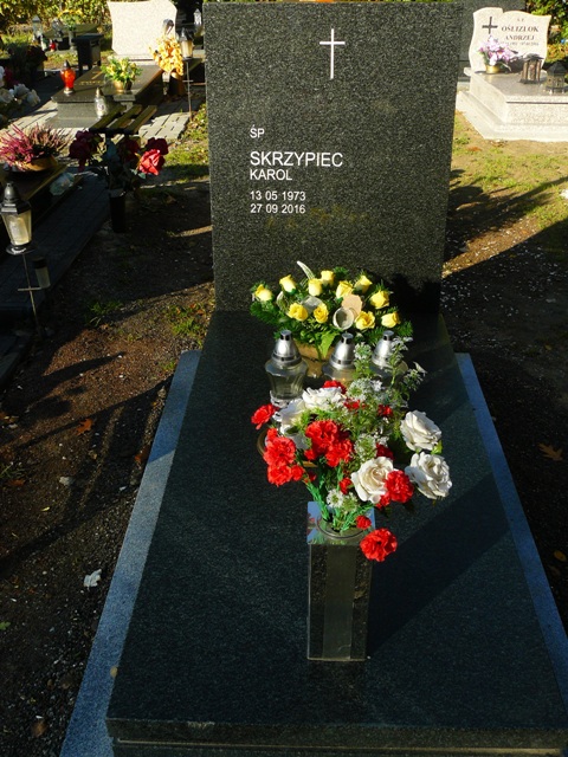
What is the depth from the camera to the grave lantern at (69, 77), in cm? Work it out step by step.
Edge pixels: (65, 61), (72, 92)
True span across the view ≈ 29.5 cm
Span in pixels = √((72 − 65)² + (92 − 61)²) = 32 px
Focal length ≈ 790 px
Depth = focal length × true span ÷ span in pixels = 790 × 29.5 ÷ 32 = 728.3 cm
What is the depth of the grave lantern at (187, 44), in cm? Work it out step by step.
Edge pixels: (183, 28), (188, 59)
True span across the view ≈ 29.4 cm
Span in pixels = √((188 − 183)² + (59 − 28)²) = 31 px
Depth = focal length × true span ÷ span in pixels = 790 × 29.4 ÷ 31 = 749.2 cm
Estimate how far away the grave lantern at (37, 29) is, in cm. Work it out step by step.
Edge pixels: (35, 15), (39, 39)
True span across the view ≈ 34.0 cm
Span in pixels = √((39 − 35)² + (39 − 15)²) = 24 px
Depth = focal length × true span ÷ span in pixels = 790 × 34.0 ÷ 24 = 1119.2 cm
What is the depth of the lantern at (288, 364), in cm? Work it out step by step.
Edge pixels: (280, 332), (292, 400)
True span across the view ≈ 19.9 cm
Span in pixels = √((292 − 280)² + (400 − 332)²) = 69 px
Depth = focal length × true span ÷ span in pixels = 790 × 19.9 ÷ 69 = 227.8 cm
